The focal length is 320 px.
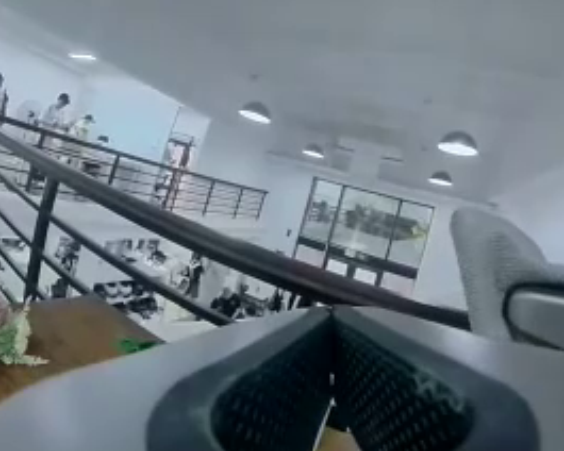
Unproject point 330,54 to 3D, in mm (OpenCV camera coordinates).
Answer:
(607, -2225, 3766)

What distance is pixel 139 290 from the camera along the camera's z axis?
19.492 feet

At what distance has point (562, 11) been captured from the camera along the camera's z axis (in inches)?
72.43

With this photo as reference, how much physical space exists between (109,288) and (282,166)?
405.4cm

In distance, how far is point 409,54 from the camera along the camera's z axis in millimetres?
3250

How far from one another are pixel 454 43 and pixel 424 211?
150.05 inches

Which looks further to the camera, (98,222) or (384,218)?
(384,218)

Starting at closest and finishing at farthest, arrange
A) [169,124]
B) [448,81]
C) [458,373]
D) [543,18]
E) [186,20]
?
[458,373] → [543,18] → [448,81] → [186,20] → [169,124]

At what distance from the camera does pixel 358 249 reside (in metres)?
6.488

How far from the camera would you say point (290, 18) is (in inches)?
133.05

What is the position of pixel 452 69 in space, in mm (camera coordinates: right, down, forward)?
(2027, -1824, 3196)

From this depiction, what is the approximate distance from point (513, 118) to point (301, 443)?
486.8 centimetres

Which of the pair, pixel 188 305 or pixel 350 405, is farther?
pixel 188 305

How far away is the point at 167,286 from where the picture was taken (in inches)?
39.42

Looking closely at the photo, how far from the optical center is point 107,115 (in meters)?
4.973

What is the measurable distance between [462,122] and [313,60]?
2386 mm

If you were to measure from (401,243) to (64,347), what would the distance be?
6.257m

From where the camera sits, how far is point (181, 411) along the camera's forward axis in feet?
0.209

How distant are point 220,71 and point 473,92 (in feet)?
13.044

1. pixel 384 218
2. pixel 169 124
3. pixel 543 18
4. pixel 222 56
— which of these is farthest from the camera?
pixel 384 218

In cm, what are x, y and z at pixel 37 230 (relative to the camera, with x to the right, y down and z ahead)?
(-107.9, 6.5, 129.9)

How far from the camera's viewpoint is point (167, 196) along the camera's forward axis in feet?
19.418
